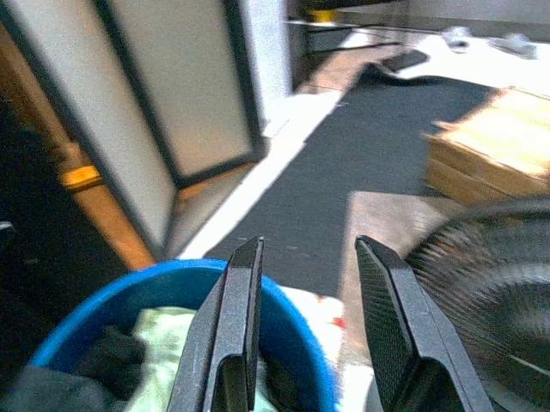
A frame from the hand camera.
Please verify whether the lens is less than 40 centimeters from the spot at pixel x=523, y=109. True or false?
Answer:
false
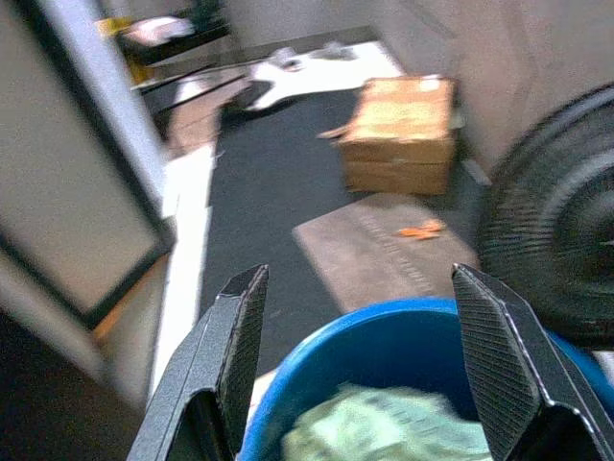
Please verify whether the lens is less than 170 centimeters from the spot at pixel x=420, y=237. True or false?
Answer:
true
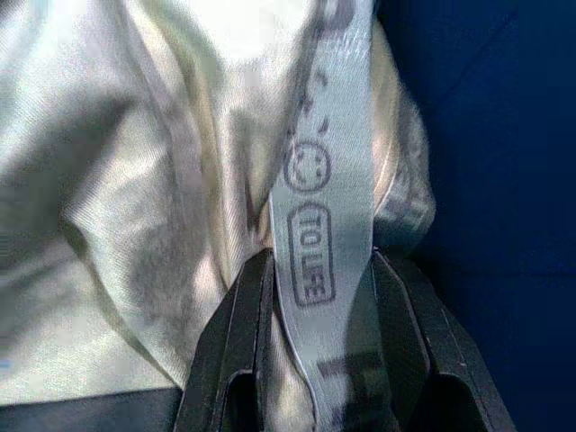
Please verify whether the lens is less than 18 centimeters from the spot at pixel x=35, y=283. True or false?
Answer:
true
